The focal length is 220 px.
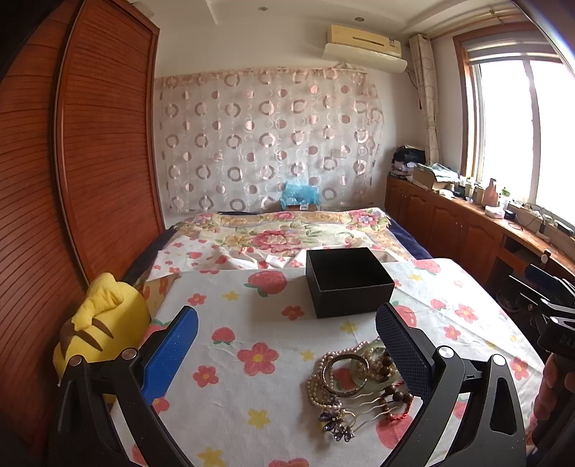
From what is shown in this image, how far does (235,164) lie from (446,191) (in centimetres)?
194.8

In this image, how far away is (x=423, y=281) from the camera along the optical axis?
0.415 meters

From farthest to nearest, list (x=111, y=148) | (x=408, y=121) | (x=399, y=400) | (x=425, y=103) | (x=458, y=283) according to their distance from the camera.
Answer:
(x=408, y=121), (x=425, y=103), (x=111, y=148), (x=458, y=283), (x=399, y=400)

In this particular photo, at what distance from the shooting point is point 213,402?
0.675ft

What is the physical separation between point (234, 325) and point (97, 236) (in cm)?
76.6

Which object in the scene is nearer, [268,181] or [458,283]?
[458,283]

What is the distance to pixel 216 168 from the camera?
2.023 metres

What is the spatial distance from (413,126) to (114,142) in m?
2.714

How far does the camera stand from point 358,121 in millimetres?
1919

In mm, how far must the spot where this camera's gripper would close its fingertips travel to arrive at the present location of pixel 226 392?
189

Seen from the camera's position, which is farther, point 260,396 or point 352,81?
point 352,81

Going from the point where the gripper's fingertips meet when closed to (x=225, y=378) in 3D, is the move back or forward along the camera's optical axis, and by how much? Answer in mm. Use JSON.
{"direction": "forward", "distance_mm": 109}

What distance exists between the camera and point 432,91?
4.783ft

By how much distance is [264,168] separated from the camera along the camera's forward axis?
6.844 ft

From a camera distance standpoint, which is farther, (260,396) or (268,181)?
(268,181)

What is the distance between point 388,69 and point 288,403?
2713 mm

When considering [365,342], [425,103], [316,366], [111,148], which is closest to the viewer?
[316,366]

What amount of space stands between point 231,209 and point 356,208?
1.335m

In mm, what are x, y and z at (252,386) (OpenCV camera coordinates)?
(-43, 177, 232)

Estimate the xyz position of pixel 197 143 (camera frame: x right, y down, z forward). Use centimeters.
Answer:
(-88.4, -99.6, 188.6)

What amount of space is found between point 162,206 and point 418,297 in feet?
7.921

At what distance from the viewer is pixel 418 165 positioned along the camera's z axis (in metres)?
1.644

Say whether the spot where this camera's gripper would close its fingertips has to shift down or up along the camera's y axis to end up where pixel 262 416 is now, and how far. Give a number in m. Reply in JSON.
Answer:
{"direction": "down", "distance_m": 0.160}

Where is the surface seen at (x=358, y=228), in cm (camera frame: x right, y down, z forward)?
(46.4, -10.5, 139.5)

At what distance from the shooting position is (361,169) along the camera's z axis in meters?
2.126

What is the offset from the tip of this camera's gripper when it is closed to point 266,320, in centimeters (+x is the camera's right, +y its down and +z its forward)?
(-3.3, 8.7, 20.9)

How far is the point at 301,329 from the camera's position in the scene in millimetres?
322
